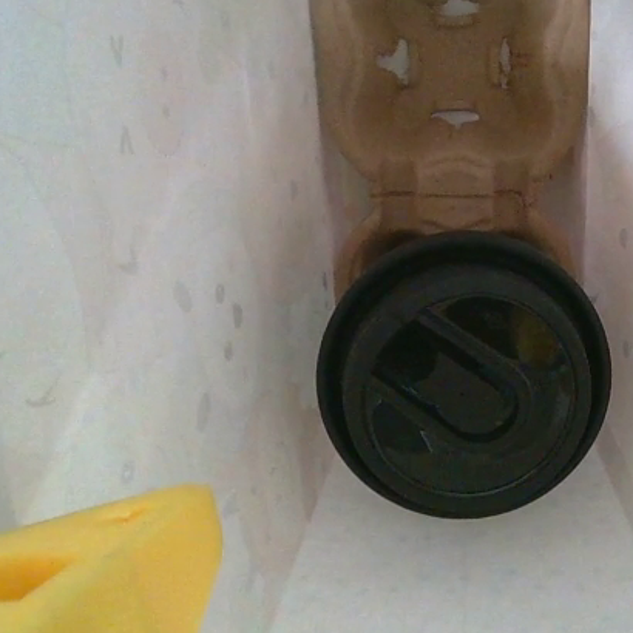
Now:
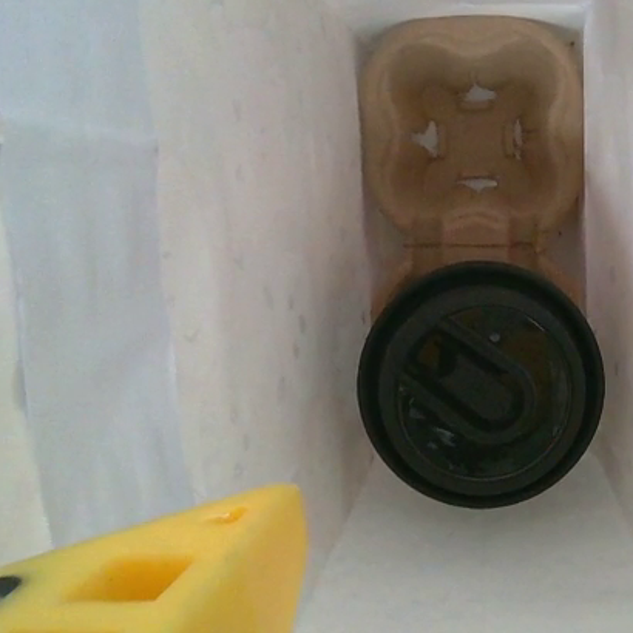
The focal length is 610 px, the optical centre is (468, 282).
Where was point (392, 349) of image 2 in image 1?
[357, 347]
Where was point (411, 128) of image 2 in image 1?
[376, 50]
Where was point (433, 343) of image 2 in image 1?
[407, 338]
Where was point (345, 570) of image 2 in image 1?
[308, 595]
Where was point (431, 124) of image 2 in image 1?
[401, 43]
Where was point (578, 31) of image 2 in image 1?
out of view
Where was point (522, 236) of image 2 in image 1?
[509, 184]
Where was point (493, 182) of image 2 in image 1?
[474, 116]
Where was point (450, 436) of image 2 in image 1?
[428, 446]
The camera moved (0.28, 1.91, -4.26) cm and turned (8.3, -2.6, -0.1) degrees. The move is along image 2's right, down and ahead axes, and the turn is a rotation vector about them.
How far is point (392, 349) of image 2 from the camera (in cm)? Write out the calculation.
Match in image 1: (357, 347)
Lens distortion: small
Corrected for the turn = (357, 347) rotated by (-8.3, 2.6, 0.1) degrees = (383, 437)
Disparity in y = 437 - 349 = 88 px
Pixels from centre = 437 - 282 = 155 px
Depth = (focal length · move down - pixels from centre · move ahead) / disparity = (610 · 1.91 - 155 · (-4.26)) / 88 = (1165.1 - (-660.3)) / 88 = 1825.4 / 88 = 20.7 cm
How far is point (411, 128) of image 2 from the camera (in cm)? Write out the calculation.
Match in image 1: (376, 50)
Lens distortion: small
Corrected for the turn = (376, 50) rotated by (-8.3, 2.6, 0.1) degrees = (408, 147)
Disparity in y = 147 - 128 = 19 px
Pixels from centre = 147 - 282 = -135 px
Depth = (focal length · move down - pixels from centre · move ahead) / disparity = (610 · 1.91 - (-135) · (-4.26)) / 19 = (1165.1 - 575.1) / 19 = 590 / 19 = 31.1 cm
